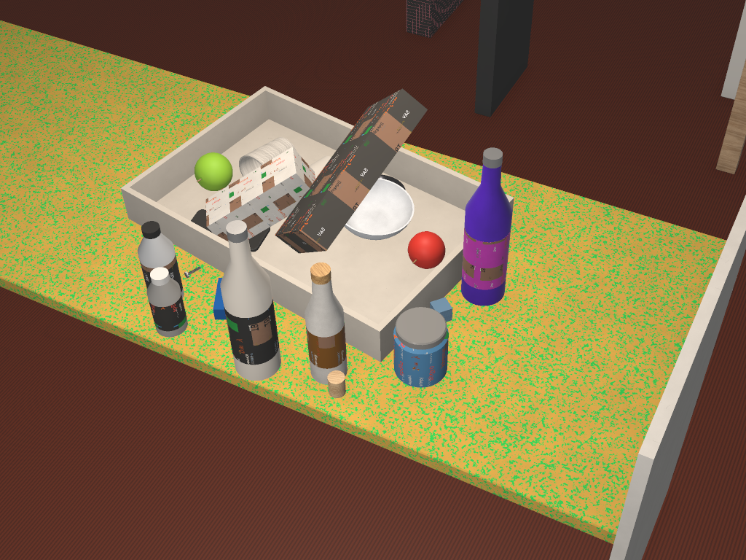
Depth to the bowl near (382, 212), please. About 1.89 m.
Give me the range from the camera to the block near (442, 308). I'd estimate 1.72 m.
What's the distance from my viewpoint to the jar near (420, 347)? 1.57 m or so.
